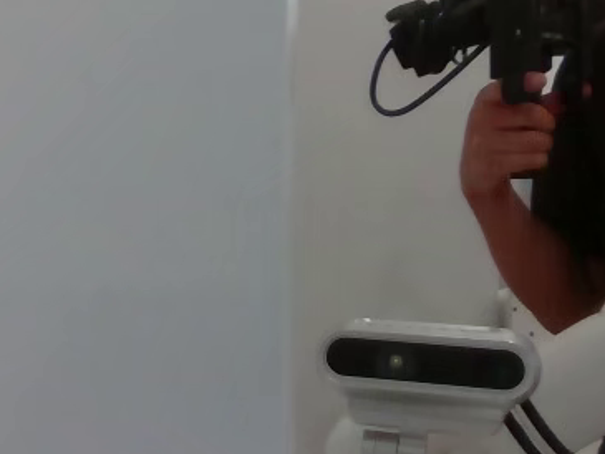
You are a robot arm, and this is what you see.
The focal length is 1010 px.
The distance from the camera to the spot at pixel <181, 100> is 784 millimetres.
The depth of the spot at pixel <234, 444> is 759 millimetres.
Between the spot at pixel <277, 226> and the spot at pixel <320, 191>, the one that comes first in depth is the spot at pixel <277, 226>.
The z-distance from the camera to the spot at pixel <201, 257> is 772 millimetres.
